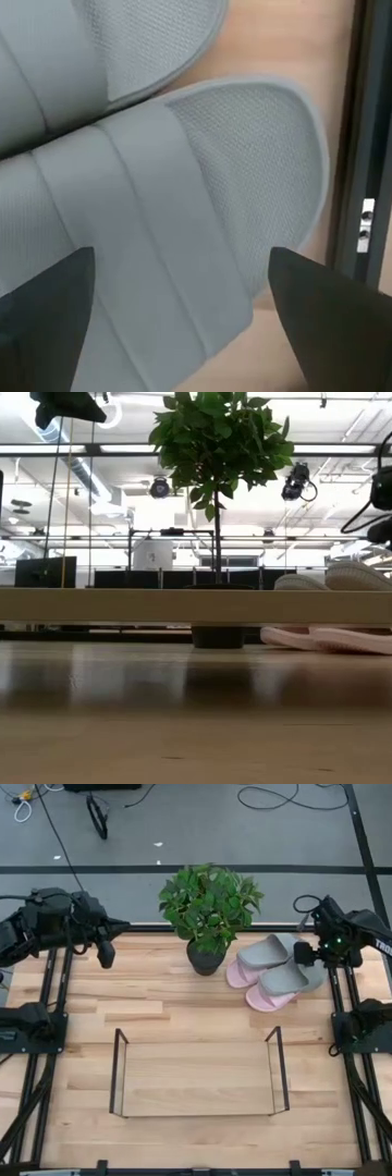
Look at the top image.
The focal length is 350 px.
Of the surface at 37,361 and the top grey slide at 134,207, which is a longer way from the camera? The top grey slide at 134,207 is deeper.
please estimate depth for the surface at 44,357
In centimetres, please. The depth is 6 cm.
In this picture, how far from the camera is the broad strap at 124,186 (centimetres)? It's 12 cm away.
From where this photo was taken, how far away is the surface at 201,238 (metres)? Looks like 0.13 m.
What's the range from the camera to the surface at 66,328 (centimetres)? Roughly 8 cm.
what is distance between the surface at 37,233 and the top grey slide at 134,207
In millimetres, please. Close to 34 mm.
